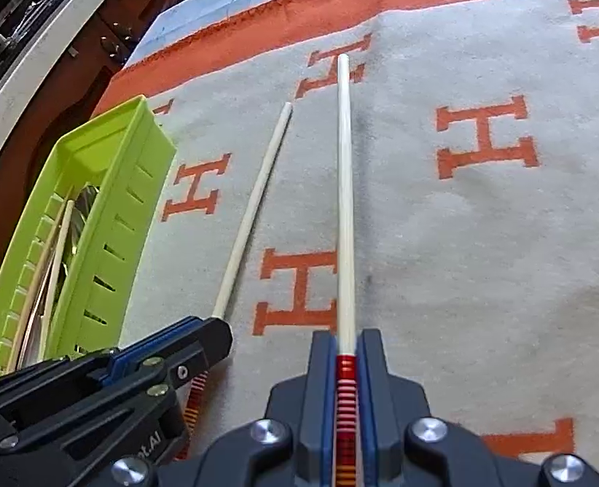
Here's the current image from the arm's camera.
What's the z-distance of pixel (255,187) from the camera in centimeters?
Approximately 24.3 cm.
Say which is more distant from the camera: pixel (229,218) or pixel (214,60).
Pixel (214,60) is the more distant one.
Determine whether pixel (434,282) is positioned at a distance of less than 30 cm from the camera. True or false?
true
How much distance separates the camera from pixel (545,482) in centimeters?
6.1 cm, roughly.
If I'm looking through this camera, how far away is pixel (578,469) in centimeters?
Its depth is about 6.0 cm.
